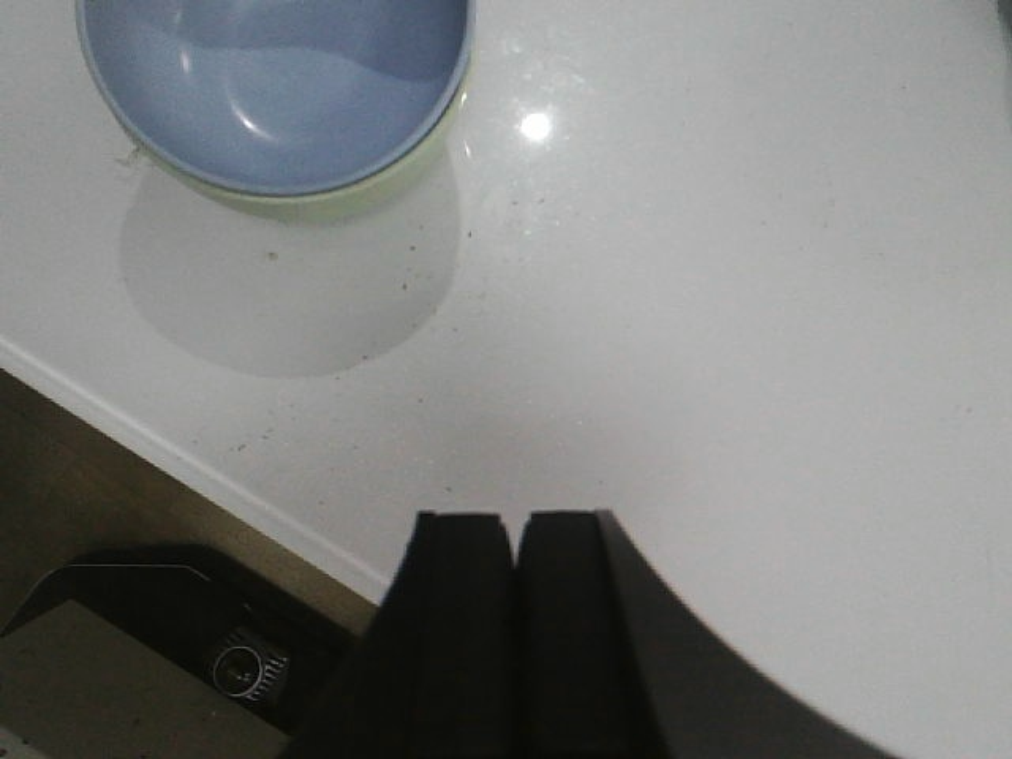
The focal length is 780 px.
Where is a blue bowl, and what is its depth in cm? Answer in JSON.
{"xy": [272, 98], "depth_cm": 32.6}
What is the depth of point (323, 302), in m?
0.316
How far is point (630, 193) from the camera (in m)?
0.337
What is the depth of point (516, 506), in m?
0.299
